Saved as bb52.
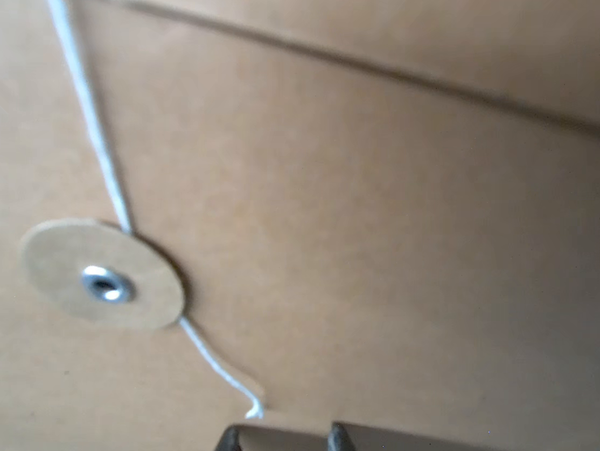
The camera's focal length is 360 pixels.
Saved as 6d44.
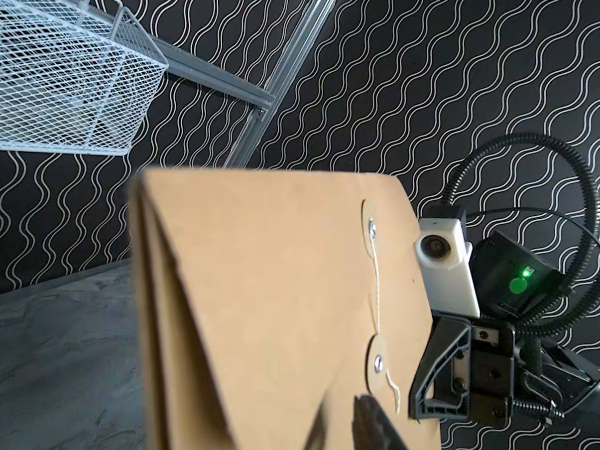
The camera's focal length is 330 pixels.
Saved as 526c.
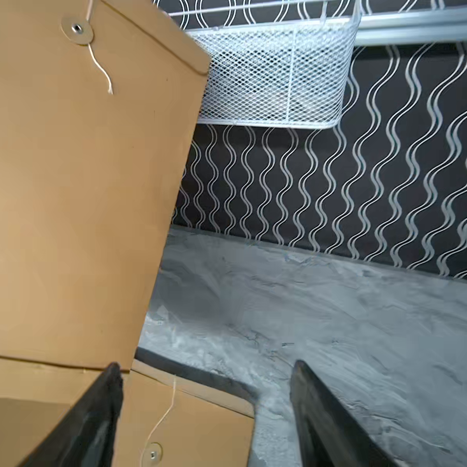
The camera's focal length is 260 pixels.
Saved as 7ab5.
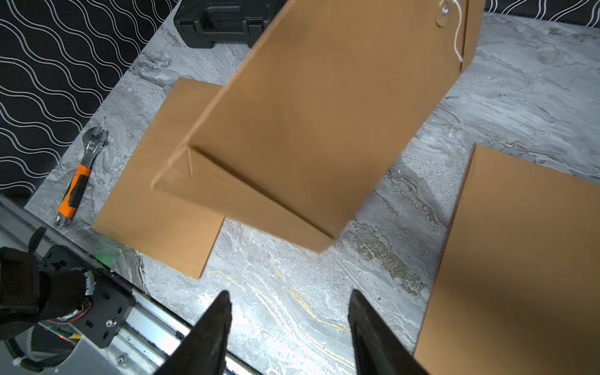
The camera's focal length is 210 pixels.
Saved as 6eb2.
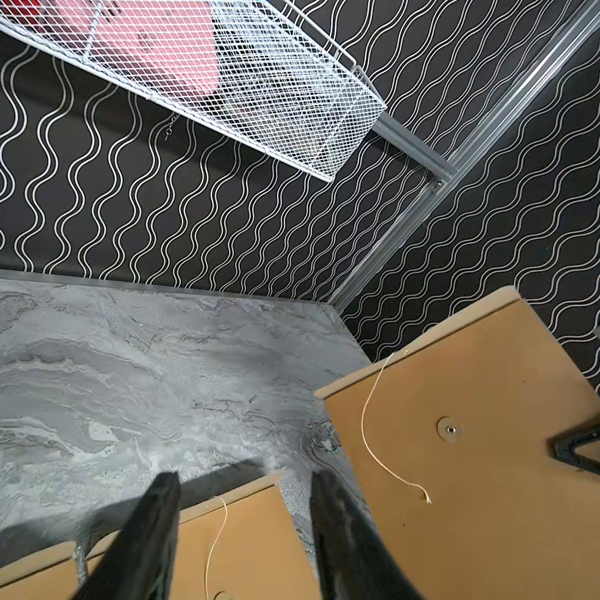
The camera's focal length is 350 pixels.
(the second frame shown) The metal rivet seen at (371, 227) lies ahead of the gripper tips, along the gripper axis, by 9 centimetres.
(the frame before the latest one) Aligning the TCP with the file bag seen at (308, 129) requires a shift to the right.
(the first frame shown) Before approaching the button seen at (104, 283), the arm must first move 3 centimetres left and 5 centimetres up.
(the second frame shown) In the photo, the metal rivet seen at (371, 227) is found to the right of the gripper.
